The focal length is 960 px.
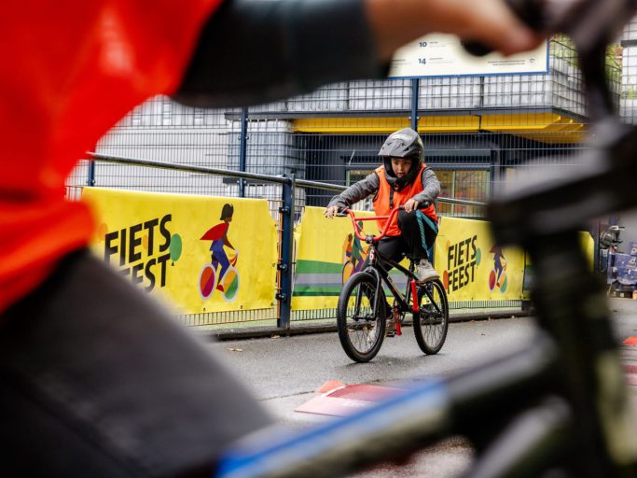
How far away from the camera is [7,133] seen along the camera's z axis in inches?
39.4

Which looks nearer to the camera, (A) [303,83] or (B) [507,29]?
(B) [507,29]

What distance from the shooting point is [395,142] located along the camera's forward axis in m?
7.87

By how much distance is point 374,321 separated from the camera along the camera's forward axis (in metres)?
7.72

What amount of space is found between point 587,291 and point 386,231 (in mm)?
7036

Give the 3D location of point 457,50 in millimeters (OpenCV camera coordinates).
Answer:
(167, -226, 1155)

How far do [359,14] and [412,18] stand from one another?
9 cm

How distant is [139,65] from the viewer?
1132 mm

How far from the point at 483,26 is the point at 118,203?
6.28 meters

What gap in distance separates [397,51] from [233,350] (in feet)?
22.7

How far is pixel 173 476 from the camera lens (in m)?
0.94

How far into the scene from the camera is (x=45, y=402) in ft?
3.08

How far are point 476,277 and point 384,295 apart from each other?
6.04 metres

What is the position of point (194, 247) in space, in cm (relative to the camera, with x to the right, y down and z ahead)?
(-103, 7, 801)

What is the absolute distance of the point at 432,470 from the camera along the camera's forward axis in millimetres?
3675

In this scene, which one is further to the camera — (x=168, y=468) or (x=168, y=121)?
(x=168, y=121)

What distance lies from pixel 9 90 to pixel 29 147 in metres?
0.06

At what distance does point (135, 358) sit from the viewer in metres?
1.00

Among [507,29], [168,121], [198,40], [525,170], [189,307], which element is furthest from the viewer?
[168,121]

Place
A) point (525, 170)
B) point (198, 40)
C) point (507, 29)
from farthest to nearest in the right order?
point (198, 40) > point (507, 29) > point (525, 170)

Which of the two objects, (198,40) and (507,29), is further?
(198,40)

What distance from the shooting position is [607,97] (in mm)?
830

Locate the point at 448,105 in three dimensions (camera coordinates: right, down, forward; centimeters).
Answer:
(198, -205, 1471)
